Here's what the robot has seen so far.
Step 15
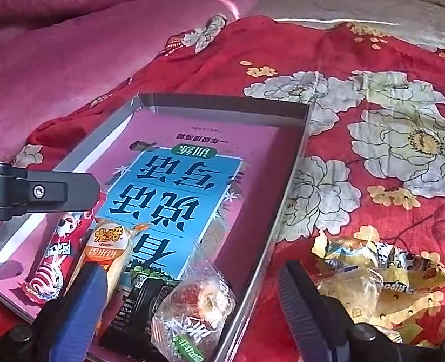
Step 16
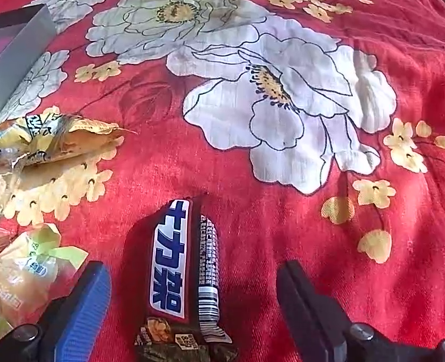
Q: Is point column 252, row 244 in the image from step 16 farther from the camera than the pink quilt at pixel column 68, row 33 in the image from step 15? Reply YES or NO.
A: NO.
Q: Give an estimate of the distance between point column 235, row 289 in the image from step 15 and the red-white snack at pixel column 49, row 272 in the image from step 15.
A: 138 mm.
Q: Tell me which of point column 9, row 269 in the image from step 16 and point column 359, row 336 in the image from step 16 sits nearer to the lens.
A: Point column 359, row 336 in the image from step 16.
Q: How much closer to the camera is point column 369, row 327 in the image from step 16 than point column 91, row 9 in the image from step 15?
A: 620 mm.
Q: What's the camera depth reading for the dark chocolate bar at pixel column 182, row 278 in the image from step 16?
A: 122 mm.
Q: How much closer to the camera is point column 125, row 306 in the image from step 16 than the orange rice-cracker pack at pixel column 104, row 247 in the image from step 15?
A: 101 mm.
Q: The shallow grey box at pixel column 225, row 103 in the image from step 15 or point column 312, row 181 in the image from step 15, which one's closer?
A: Point column 312, row 181 in the image from step 15.
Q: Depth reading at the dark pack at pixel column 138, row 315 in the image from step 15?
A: 182 mm.
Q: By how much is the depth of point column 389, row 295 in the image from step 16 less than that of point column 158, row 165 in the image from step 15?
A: 219 mm.
